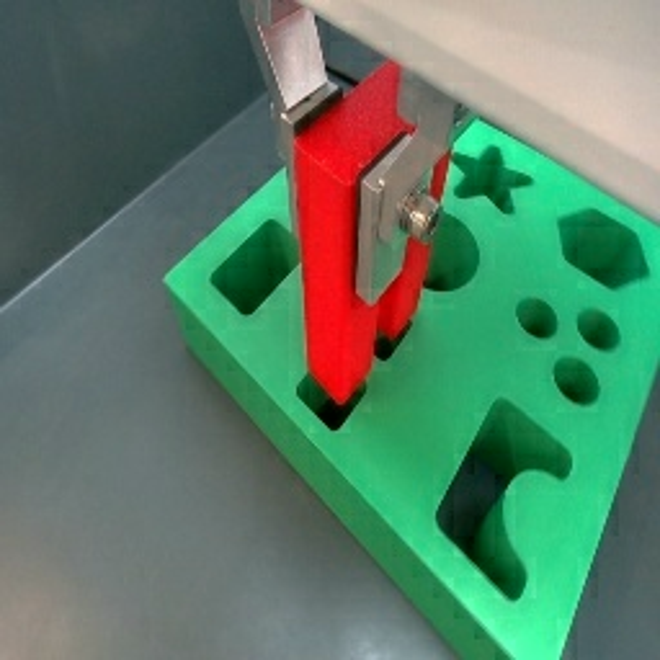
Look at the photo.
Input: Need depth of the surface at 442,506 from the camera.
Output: 8.6 inches
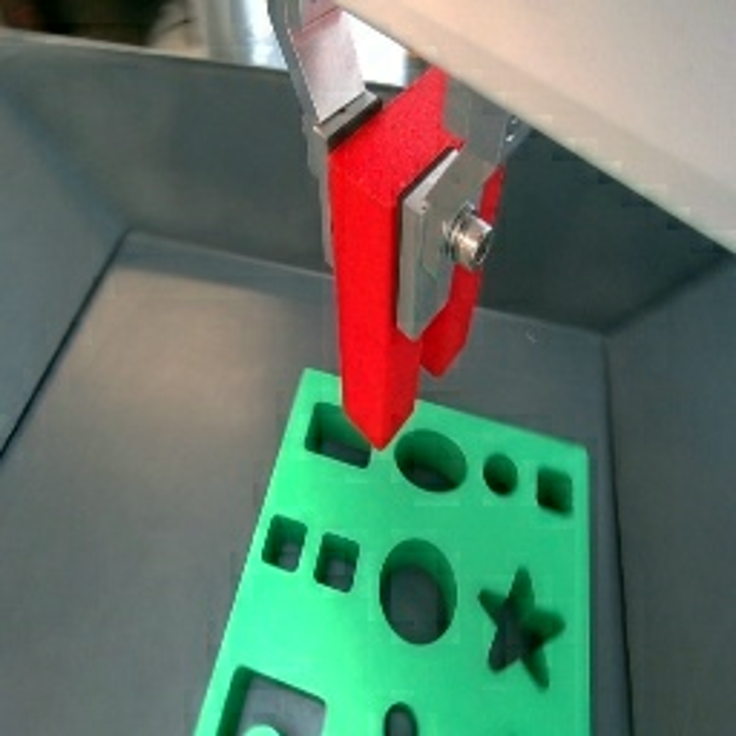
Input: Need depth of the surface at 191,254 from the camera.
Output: 19.8 inches
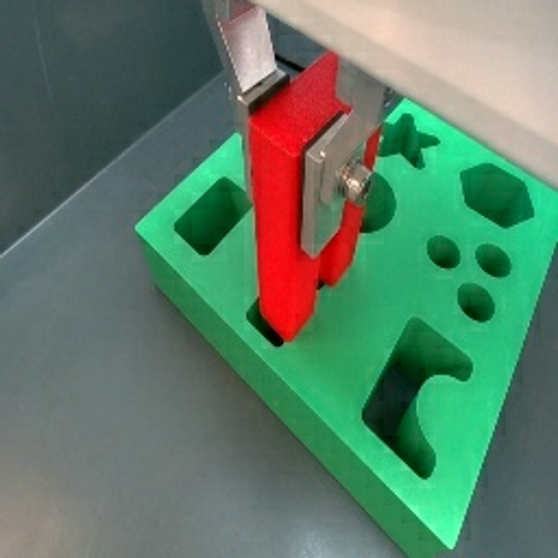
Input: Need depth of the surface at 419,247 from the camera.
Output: 8.8 inches
